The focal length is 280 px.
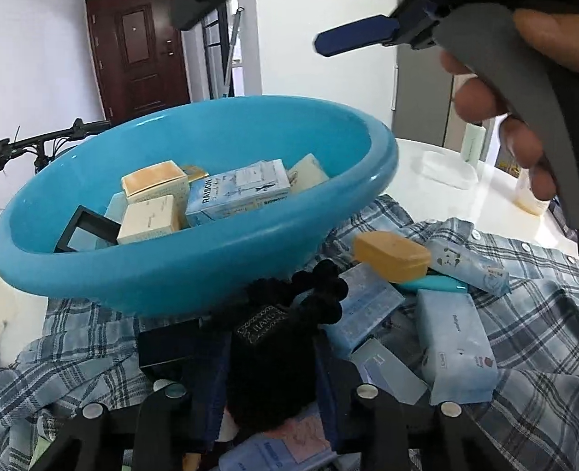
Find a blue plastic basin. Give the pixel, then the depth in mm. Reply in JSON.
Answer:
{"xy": [197, 271], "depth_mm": 91}

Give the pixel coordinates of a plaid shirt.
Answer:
[548,322]

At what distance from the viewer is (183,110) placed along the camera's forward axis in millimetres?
337

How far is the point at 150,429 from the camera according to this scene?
0.168 feet

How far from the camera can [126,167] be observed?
0.306m

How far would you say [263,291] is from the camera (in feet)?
0.447

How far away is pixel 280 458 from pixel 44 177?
0.316m

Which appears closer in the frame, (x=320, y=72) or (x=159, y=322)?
(x=159, y=322)

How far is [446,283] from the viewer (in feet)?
0.616

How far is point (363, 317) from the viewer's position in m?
0.151

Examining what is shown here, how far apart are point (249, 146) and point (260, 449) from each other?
1.072 ft

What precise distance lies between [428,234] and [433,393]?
0.552ft

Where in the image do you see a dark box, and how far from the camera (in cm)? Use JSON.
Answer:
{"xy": [170, 345], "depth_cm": 13.8}

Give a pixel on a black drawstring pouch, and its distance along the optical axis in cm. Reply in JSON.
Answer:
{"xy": [271, 359], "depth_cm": 10.4}

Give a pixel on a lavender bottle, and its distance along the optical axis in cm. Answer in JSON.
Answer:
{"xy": [267, 460], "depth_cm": 9.6}

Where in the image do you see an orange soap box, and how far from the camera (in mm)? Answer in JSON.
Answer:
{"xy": [391, 253], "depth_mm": 200}

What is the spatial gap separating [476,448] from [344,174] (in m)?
0.122

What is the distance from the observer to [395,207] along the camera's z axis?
29.2 centimetres

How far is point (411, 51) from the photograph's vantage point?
4.512 ft

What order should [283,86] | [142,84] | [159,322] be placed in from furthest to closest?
[142,84]
[283,86]
[159,322]

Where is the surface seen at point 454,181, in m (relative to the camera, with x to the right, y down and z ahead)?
(0.244, -0.085, 0.364)

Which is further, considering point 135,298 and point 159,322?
point 159,322

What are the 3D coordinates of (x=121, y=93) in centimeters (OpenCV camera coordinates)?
(-216.8, -195.6, 293.6)
